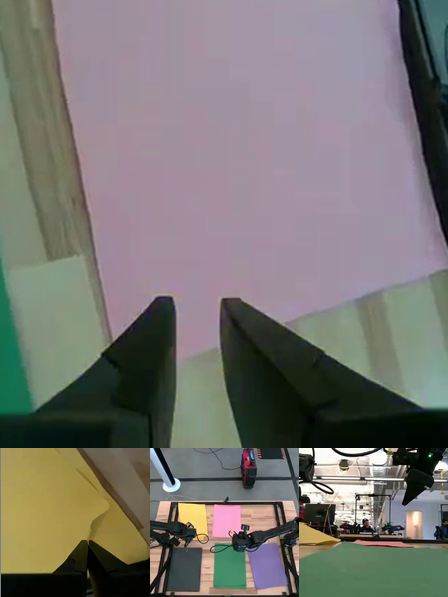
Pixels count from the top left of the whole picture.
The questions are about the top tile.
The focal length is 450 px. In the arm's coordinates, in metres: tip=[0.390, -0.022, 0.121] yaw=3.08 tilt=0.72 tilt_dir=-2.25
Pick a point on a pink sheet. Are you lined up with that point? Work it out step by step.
Pink sheet: pixel (239, 158)
Going straight down, the gripper lands at: (64, 327)
Gap right in the image ≈ 0.106 m
Gap up in the image ≈ 0.106 m
Image right, in the arm's axes = (cos(yaw), sin(yaw)) = (cos(3.08), sin(3.08)) = (-0.998, 0.062)
Image up, in the arm's axes = (-sin(yaw), cos(yaw)) = (-0.062, -0.998)
Move = gap right * image right + gap up * image up = 0.106 * (-0.998, 0.062) + 0.106 * (-0.062, -0.998) = (-0.112, -0.099) m
Goal = tip + move = (0.390, -0.022) + (-0.112, -0.099) = (0.278, -0.121) m
Distance to move = sqrt((-0.112)^2 + (-0.099)^2) = 0.149 m
Lined up (within 0.02 m)? 0.149 >= 0.02, so no
